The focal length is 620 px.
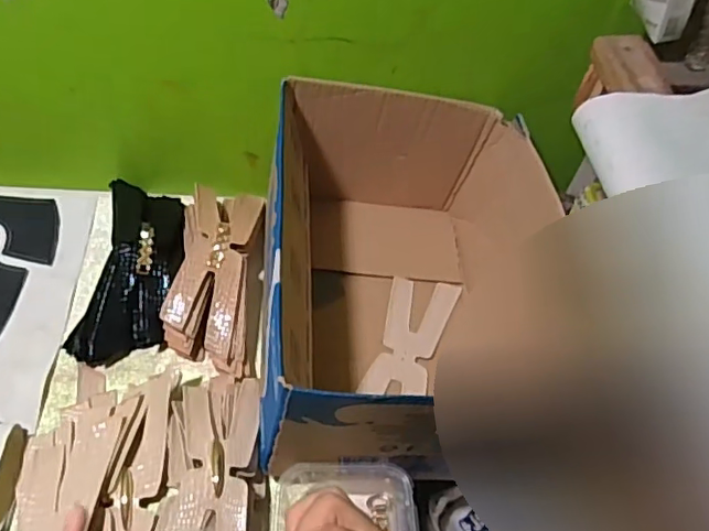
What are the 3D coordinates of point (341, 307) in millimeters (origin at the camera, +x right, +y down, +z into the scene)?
(-15, 48, 691)

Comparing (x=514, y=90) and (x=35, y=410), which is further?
(x=514, y=90)

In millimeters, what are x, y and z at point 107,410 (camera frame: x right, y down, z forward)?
(-241, 141, 591)

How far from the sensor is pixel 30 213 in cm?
73.5

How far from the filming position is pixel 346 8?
59.0cm

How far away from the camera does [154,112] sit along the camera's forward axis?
69.4 centimetres

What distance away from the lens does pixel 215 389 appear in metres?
0.619

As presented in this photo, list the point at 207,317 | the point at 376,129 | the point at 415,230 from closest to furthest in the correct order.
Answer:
the point at 207,317 < the point at 376,129 < the point at 415,230

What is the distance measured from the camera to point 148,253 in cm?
64.6

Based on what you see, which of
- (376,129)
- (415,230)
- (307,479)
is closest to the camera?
(307,479)

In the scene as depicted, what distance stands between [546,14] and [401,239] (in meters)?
0.291

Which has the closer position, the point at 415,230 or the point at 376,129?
the point at 376,129

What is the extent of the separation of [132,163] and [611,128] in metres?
0.552

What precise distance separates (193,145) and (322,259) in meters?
0.210

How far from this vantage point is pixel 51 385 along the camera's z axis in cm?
61.0

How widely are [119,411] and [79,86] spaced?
0.348 meters

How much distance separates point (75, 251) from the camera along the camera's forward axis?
71.3 cm

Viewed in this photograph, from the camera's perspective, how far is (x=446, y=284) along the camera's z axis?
738 millimetres

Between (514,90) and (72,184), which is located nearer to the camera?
(514,90)

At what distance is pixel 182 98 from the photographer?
26.91 inches

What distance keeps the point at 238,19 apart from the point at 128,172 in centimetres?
26.1

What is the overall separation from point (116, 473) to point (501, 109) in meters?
0.538

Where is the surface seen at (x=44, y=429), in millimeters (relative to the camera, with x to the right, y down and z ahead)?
(-301, 159, 587)
